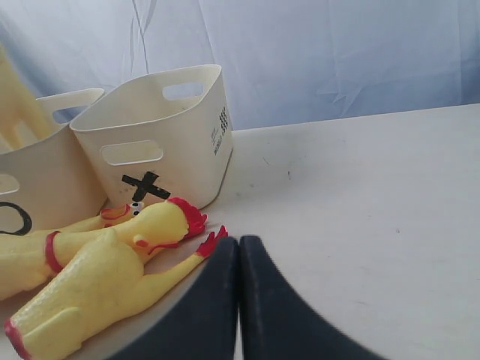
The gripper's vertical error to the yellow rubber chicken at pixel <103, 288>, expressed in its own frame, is 15 centimetres down.
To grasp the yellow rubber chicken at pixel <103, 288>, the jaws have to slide left.
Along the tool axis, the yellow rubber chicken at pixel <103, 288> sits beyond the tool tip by 18 centimetres.
